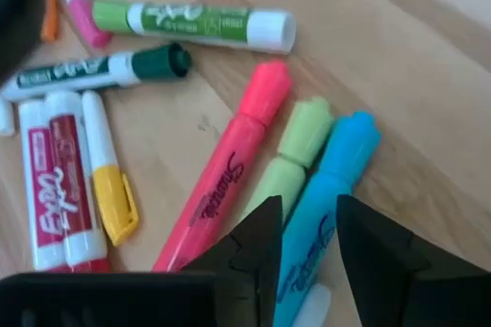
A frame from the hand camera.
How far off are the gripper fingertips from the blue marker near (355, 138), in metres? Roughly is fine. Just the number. 0.03
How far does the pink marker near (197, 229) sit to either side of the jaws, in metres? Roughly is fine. left: 0.05
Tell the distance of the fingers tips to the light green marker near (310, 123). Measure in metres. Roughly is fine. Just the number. 0.04
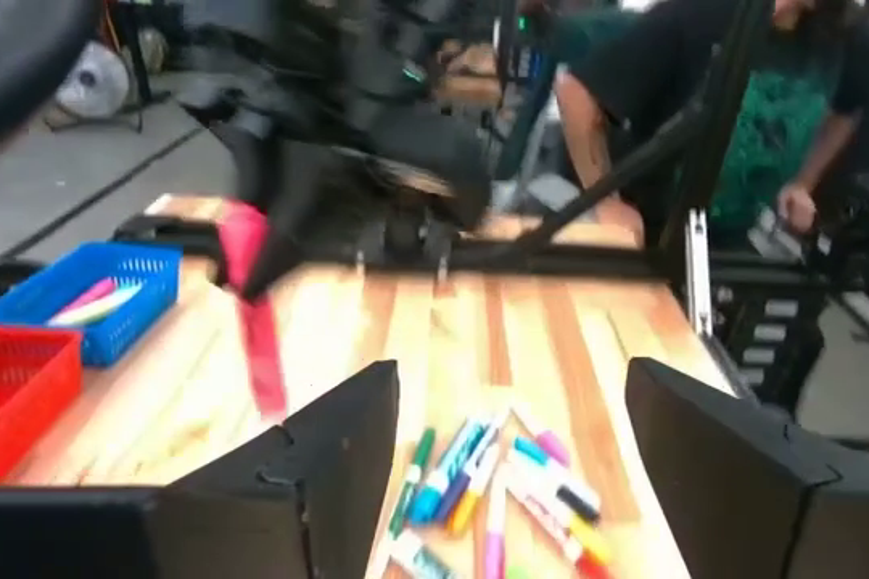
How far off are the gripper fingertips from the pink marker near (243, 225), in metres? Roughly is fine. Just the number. 0.18
